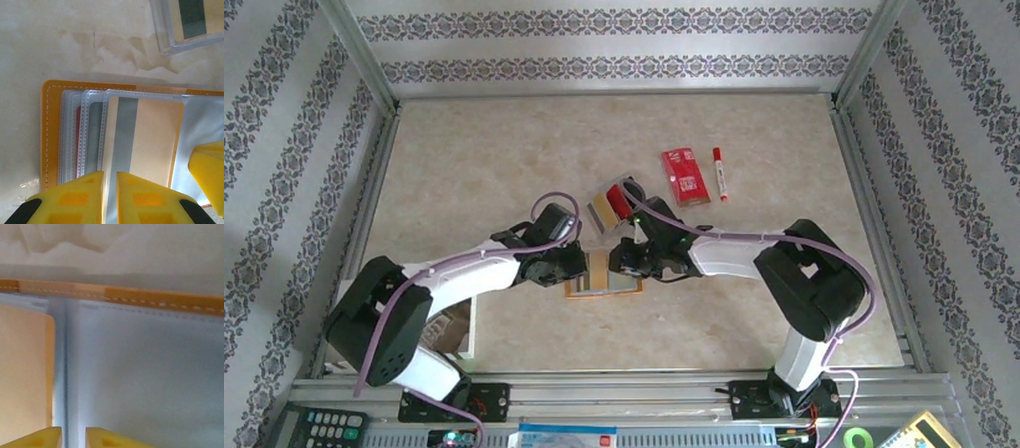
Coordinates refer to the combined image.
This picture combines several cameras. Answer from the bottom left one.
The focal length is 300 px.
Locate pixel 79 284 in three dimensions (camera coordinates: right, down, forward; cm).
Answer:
(-1.1, -1.7, 10.0)

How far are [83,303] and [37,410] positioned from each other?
4.5 centimetres

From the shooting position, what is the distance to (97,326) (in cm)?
9.5

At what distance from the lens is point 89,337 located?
9.8cm

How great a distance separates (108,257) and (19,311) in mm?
40

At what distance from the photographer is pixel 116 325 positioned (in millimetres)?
91

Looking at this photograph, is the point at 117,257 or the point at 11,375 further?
the point at 11,375

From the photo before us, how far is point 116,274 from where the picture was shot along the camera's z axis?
94mm

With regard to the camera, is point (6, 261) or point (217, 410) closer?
point (217, 410)

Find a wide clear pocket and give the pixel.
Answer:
[170,395]

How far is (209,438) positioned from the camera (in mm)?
87

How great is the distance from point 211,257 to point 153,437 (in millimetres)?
56

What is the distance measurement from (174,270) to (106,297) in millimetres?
22

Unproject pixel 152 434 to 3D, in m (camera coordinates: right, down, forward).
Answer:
(0.012, 0.031, 0.096)

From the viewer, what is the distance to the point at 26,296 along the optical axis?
4.30 inches

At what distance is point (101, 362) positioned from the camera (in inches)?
3.85

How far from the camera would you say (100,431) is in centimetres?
8.5
